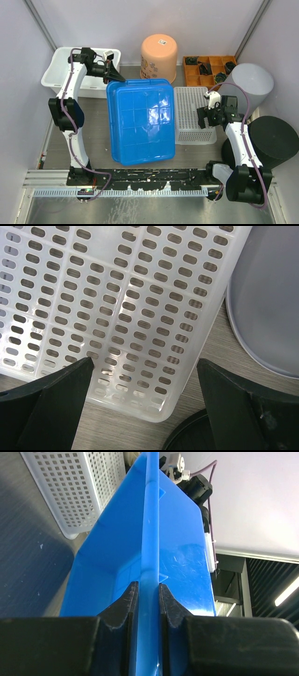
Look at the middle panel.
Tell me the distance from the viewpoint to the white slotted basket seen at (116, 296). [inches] 5.7 inches
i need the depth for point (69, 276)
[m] 0.141 meters
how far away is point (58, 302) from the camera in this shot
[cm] 14.5 centimeters
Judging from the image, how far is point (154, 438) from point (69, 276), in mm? 256 millimeters
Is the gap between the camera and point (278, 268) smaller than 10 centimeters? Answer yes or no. No
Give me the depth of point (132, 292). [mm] 145 millimeters
